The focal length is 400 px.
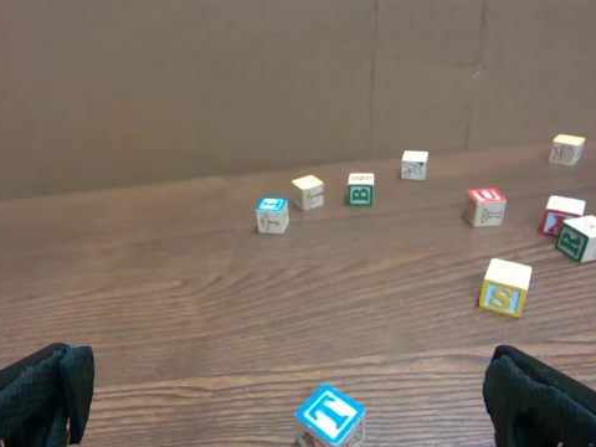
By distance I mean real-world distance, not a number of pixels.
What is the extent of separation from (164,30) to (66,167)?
27.8 centimetres

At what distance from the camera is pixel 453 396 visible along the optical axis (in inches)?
10.70

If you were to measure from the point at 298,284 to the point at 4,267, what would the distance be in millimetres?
343

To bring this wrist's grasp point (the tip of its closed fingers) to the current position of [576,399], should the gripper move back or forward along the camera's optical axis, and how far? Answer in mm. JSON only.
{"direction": "back", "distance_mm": 24}

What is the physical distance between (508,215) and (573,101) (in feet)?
0.955

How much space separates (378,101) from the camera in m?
0.597

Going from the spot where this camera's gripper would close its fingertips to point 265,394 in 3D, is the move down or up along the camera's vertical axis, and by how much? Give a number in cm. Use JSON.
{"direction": "down", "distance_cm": 8.5}

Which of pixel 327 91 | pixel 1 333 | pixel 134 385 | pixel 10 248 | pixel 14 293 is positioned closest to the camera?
pixel 134 385

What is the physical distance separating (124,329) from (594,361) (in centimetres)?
36.0

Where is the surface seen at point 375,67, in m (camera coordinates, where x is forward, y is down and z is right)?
(0.572, -0.218, 0.108)

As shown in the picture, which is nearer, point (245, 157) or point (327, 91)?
point (327, 91)

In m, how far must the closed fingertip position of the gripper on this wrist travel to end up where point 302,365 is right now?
0.217

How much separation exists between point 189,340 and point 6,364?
0.500 ft

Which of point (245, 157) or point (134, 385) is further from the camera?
point (245, 157)

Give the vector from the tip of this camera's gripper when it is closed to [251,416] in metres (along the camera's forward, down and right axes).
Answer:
(0.171, 0.095, -0.024)

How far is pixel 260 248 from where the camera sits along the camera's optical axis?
0.439m

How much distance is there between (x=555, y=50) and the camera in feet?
1.905

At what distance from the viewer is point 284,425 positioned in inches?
10.20

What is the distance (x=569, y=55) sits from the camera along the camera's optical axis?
0.586m

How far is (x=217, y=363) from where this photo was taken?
306 mm

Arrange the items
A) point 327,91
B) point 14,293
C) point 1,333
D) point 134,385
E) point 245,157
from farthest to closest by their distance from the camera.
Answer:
point 245,157 → point 327,91 → point 14,293 → point 1,333 → point 134,385

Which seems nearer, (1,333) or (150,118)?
(1,333)

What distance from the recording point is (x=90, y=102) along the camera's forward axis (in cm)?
58.3

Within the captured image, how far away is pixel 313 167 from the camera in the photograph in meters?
0.624

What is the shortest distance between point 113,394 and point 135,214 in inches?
11.61

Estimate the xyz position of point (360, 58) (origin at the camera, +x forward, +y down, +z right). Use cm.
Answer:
(56.5, -22.8, 8.6)

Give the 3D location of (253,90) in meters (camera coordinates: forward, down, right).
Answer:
(0.580, -0.193, -0.064)
